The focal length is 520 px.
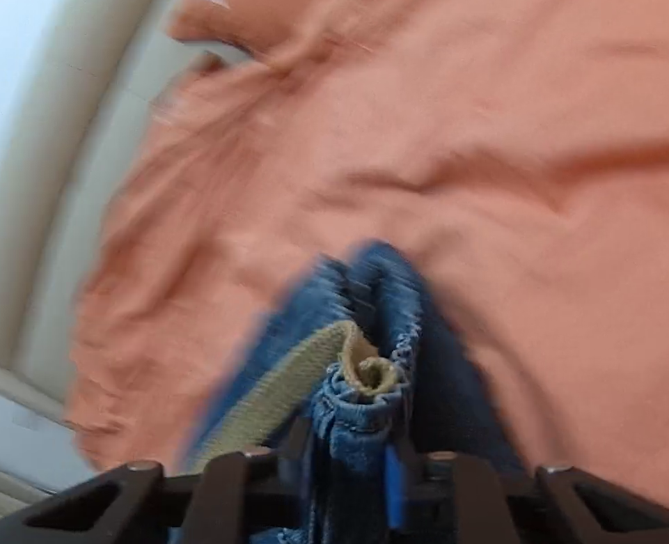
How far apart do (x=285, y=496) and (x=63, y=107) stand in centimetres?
129.9

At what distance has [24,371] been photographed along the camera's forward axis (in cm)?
136.3

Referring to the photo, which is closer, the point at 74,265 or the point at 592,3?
the point at 592,3

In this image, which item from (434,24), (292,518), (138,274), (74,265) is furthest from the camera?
(74,265)

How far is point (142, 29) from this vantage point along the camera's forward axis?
1.080 meters

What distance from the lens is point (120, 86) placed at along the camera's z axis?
1.120 m

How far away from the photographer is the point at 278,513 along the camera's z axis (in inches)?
3.49

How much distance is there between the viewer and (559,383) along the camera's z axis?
15.2 cm

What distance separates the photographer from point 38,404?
4.494 ft

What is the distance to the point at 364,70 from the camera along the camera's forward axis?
497mm

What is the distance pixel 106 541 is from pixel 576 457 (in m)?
0.127

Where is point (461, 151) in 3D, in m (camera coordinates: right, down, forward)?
(0.064, -0.062, 0.255)

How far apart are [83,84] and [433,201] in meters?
1.136

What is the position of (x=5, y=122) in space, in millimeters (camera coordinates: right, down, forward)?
(-854, -402, 1122)

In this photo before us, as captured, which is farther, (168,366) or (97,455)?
(97,455)

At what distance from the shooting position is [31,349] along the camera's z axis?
1331 mm

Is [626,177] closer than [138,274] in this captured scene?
Yes

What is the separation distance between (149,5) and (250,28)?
13.60 inches

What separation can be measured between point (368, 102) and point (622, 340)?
0.352 metres

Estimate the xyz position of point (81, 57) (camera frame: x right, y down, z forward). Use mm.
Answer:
(-609, -524, 1076)

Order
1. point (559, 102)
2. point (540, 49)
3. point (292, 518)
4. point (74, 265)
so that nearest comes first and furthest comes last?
point (292, 518) → point (559, 102) → point (540, 49) → point (74, 265)

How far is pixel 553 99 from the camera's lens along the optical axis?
0.687 feet

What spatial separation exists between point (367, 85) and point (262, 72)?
0.385 metres
